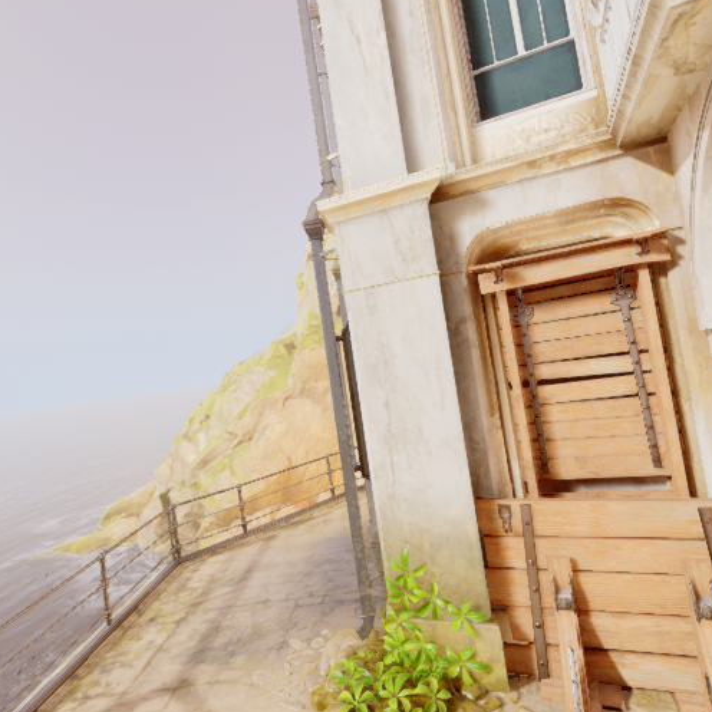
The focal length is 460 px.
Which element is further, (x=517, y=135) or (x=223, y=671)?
(x=223, y=671)

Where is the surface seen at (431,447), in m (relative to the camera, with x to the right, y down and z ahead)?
(0.72, 0.85, 4.41)

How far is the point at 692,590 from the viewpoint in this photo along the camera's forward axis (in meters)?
3.73

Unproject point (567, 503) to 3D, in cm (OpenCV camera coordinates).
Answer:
(189, 129, 413)

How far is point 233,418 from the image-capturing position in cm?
3291

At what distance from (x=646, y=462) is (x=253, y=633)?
15.9 ft

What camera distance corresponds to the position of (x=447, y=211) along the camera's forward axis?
175 inches

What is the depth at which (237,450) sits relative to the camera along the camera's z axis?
3116cm

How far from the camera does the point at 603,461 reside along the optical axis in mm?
4217

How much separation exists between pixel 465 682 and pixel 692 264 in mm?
4081

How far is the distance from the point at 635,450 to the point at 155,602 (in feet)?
22.3

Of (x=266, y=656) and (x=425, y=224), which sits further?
(x=266, y=656)

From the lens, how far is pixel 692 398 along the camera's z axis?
379cm

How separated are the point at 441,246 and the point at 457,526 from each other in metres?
2.67

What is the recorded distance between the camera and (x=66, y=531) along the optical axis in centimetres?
4411

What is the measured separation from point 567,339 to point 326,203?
8.78ft

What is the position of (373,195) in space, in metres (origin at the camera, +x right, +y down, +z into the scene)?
(0.18, -1.56, 4.35)

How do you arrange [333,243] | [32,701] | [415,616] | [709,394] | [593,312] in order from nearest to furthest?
[709,394] → [593,312] → [415,616] → [32,701] → [333,243]

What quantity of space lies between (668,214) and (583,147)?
2.96ft

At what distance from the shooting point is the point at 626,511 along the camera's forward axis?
13.0ft

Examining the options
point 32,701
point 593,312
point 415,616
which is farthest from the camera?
point 32,701

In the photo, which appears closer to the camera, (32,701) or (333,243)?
(32,701)

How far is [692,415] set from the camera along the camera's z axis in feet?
12.6
